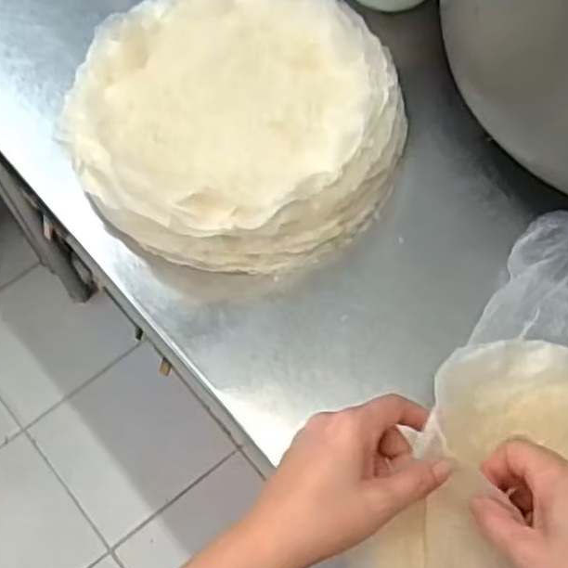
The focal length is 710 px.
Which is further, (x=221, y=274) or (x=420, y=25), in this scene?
(x=420, y=25)

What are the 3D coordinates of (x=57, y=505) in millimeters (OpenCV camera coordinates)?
(-429, 417, 1293)

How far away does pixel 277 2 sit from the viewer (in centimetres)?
62.6

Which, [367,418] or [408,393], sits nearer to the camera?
[367,418]

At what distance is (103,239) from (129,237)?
0.070 ft

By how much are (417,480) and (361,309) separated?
0.578ft

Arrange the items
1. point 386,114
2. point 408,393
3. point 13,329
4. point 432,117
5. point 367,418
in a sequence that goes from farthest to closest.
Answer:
point 13,329 > point 432,117 > point 386,114 > point 408,393 > point 367,418

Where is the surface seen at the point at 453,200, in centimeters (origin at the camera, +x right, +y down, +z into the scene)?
(13.7, -6.6, 58.8)

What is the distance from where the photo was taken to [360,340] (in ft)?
1.726

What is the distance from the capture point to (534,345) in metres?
0.478

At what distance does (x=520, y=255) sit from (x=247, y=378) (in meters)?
0.223

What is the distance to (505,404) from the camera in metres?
0.469

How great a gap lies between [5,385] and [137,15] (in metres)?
0.967

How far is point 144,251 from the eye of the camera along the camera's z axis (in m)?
0.557

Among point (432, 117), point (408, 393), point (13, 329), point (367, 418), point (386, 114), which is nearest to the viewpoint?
point (367, 418)

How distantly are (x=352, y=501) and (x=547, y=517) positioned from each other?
0.101m

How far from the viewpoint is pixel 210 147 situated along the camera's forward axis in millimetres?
562

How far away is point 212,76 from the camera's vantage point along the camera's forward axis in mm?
600

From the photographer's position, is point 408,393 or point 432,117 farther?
point 432,117

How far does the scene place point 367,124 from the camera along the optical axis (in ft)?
1.816

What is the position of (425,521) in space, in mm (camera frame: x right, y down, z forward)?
(89, 148, 434)

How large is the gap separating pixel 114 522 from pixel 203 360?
924mm

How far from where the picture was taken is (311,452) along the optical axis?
0.386 m
